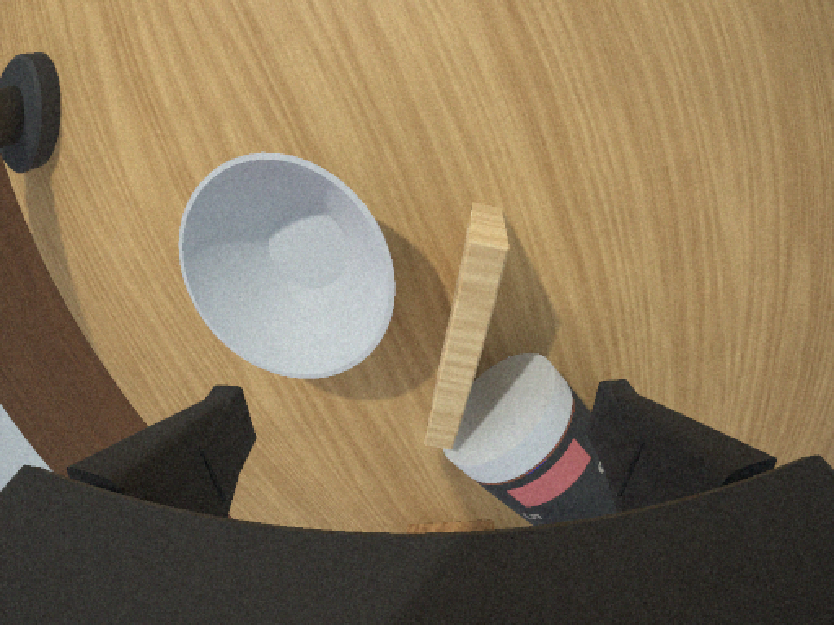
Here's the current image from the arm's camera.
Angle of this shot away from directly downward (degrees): 30°
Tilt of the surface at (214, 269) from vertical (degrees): 37°
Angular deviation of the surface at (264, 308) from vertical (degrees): 41°
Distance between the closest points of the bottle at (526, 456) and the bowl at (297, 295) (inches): 2.2 inches
